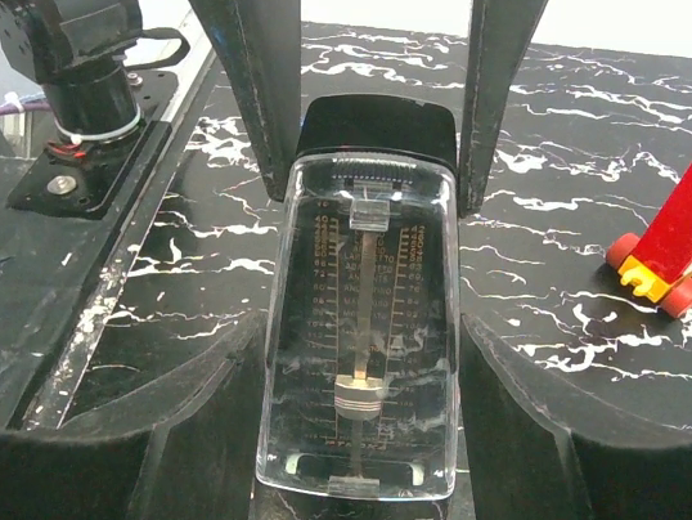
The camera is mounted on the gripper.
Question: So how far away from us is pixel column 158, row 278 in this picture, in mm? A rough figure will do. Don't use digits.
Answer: Three hundred forty-one millimetres

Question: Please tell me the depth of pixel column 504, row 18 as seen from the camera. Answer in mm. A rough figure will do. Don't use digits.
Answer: Ninety-nine millimetres

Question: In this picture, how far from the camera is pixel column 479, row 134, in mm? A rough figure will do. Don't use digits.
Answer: One hundred seventeen millimetres

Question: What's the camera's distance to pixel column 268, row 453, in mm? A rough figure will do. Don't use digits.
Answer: One hundred thirty-one millimetres

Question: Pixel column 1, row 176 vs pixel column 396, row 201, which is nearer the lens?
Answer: Pixel column 396, row 201

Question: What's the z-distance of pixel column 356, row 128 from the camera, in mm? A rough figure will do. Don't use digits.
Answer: One hundred nineteen millimetres

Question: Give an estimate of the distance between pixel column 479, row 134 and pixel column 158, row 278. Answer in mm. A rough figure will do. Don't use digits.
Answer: Two hundred seventy-six millimetres

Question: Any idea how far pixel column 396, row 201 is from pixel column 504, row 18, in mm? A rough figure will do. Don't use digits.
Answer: Forty-three millimetres

